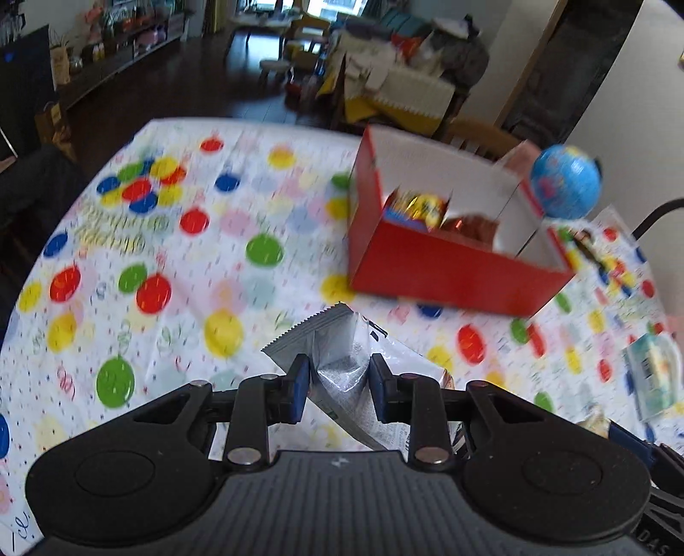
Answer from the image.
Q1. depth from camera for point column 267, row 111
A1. About 2.02 m.

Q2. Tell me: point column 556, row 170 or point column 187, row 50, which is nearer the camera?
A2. Point column 556, row 170.

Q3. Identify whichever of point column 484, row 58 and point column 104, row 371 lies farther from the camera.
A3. Point column 484, row 58.

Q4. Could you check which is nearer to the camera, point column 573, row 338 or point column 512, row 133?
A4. Point column 573, row 338.

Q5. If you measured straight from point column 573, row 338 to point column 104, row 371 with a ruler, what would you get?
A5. About 0.64 m.

